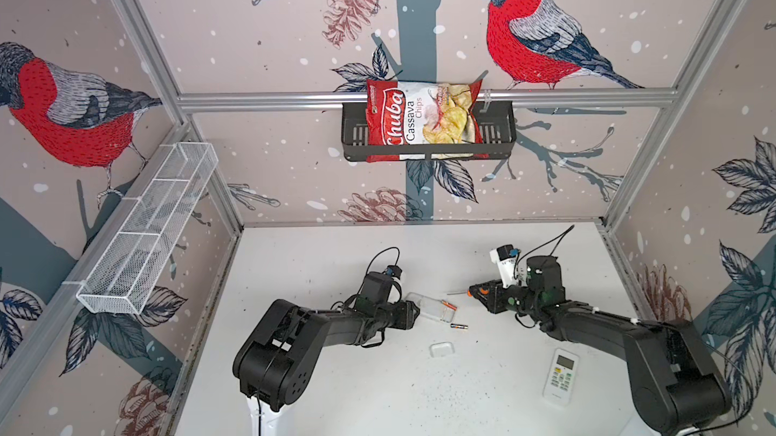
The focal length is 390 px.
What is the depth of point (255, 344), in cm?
55.2
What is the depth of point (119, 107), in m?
0.796
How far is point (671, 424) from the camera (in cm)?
47.1
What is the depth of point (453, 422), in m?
0.848
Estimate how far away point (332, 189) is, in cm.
118.7
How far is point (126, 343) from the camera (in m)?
0.803
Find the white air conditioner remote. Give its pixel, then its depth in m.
(560, 379), 0.894 m
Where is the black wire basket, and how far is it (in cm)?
(499, 124), 96.1 cm
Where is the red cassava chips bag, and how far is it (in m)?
(398, 113), 0.884 m
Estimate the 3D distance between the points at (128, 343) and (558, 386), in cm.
92.6
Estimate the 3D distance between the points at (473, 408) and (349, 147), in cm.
66.9
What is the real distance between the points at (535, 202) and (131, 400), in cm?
116.1
